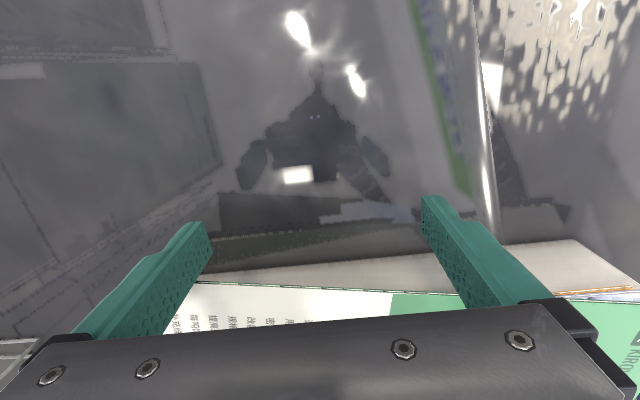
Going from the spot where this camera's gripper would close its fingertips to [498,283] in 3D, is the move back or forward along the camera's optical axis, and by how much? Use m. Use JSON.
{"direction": "back", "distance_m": 0.068}

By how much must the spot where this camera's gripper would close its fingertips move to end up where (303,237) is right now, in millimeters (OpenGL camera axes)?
(-7, -13, -55)

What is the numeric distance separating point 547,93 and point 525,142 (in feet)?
0.09

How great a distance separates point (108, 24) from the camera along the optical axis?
156mm

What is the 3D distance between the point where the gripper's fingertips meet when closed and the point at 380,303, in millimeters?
54

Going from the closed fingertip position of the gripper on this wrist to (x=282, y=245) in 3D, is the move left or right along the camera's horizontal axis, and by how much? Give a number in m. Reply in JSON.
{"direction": "left", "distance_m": 0.023}

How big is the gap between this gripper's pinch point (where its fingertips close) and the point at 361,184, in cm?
5.4

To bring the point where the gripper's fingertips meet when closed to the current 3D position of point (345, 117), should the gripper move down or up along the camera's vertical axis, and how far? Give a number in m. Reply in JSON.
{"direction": "up", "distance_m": 0.062}

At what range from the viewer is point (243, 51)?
0.524 feet

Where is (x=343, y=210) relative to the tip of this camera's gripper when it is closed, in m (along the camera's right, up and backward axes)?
(0.020, 0.006, -0.046)

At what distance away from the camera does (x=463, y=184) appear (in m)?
0.19

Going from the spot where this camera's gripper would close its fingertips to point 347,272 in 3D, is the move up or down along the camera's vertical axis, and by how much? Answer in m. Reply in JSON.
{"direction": "down", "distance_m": 0.037}

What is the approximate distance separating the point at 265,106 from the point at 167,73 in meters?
0.06

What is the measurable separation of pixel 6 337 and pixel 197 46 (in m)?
0.31

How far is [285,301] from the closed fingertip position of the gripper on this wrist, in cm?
4.2

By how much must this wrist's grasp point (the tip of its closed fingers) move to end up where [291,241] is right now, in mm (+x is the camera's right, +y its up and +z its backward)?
(-16, -16, -57)

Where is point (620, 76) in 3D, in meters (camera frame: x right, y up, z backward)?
(0.165, 0.068, -0.161)

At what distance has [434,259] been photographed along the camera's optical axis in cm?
20.2

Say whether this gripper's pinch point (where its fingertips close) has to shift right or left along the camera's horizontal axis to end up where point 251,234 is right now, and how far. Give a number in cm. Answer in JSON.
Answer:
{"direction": "left", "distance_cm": 4.4}

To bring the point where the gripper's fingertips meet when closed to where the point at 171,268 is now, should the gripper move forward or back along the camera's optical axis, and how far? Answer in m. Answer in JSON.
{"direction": "back", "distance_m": 0.032}
